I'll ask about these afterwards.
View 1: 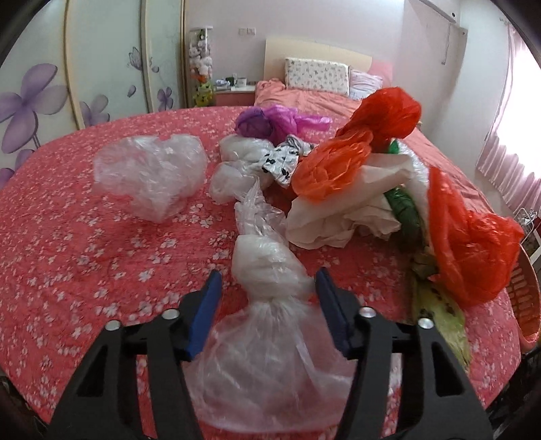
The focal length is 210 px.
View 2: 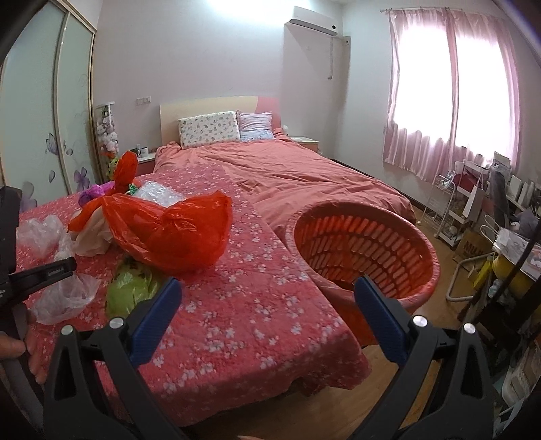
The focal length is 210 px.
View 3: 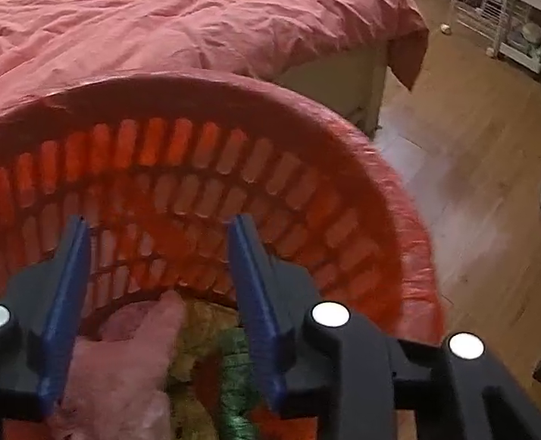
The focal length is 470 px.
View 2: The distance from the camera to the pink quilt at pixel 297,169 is 142.4 cm.
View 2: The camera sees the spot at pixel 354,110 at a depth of 259.4 cm.
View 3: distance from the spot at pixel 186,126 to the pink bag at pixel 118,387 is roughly 19.4 cm
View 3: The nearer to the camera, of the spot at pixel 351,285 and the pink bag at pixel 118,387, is the spot at pixel 351,285.
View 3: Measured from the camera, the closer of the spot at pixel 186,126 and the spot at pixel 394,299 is the spot at pixel 394,299.
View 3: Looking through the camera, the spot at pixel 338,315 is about 8.4 cm away.
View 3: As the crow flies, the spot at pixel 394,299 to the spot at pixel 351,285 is 6.3 cm.
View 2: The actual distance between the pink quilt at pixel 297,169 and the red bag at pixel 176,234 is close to 131.1 cm.
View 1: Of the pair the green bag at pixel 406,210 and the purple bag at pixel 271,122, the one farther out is the purple bag.
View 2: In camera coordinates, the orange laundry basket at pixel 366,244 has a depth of 44.5 cm.
